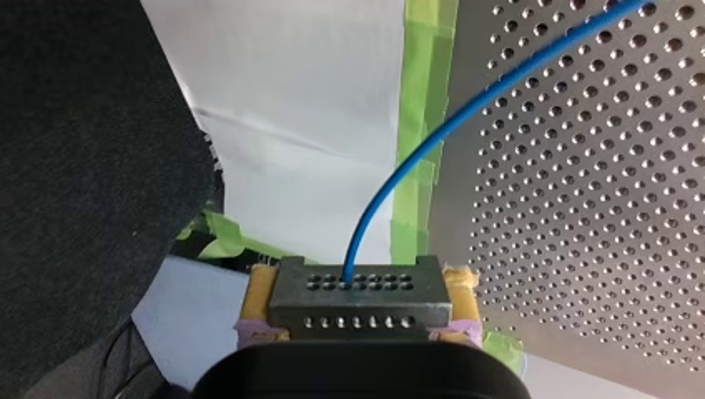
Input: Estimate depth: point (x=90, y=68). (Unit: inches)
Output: 20.9
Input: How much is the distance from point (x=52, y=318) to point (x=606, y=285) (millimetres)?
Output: 533
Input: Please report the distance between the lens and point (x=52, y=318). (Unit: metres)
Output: 0.497
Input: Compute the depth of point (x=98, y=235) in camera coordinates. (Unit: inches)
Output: 20.7
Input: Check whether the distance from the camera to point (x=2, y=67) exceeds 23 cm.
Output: Yes.
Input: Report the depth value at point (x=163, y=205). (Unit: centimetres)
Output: 61.9
